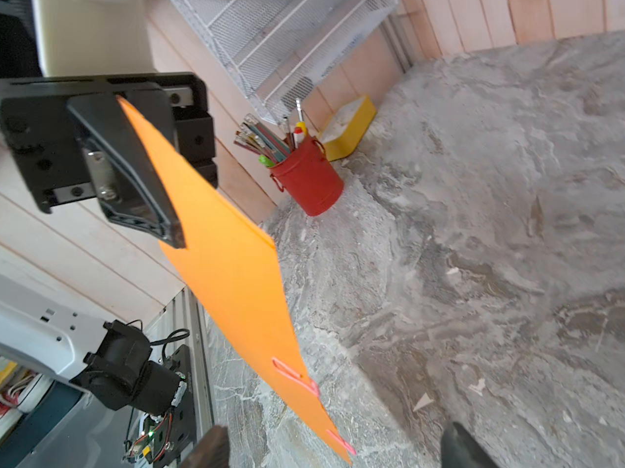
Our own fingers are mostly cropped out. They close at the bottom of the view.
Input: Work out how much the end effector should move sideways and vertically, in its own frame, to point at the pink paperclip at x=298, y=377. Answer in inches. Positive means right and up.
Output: (-0.7, -0.9)
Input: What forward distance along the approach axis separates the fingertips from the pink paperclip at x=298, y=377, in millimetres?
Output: 46
